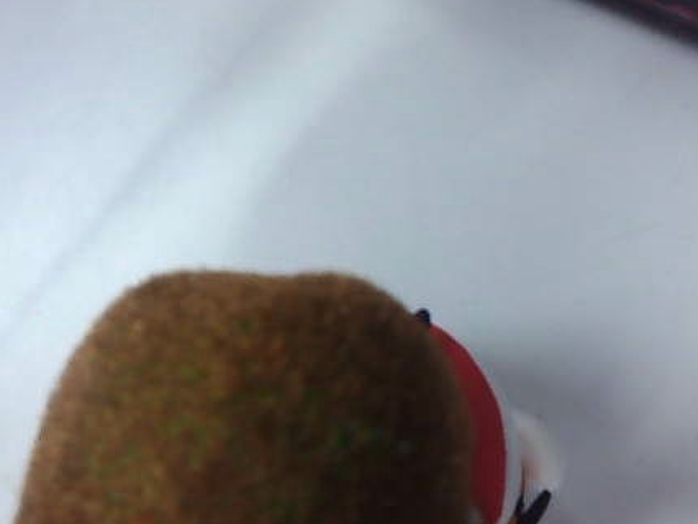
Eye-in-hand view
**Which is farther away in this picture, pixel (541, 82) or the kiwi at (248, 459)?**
The more distant is pixel (541, 82).

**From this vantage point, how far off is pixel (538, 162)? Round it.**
The camera is 17 centimetres from pixel (538, 162).

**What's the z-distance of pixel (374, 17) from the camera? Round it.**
18 centimetres or so.

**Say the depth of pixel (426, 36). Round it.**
The depth is 18 centimetres.

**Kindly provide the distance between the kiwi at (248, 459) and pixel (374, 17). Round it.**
Around 14 centimetres.

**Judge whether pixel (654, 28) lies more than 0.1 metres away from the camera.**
yep

